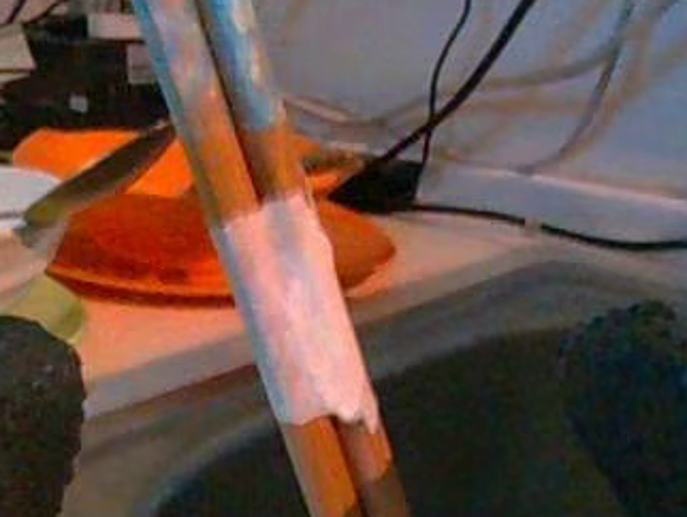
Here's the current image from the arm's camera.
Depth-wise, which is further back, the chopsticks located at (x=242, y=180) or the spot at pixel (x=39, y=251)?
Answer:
spot at pixel (x=39, y=251)
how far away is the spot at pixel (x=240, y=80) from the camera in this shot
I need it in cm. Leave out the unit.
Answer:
11.1
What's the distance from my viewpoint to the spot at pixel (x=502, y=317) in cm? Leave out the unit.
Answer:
42.1
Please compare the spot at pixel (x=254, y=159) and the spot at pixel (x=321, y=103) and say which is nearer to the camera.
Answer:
spot at pixel (x=254, y=159)
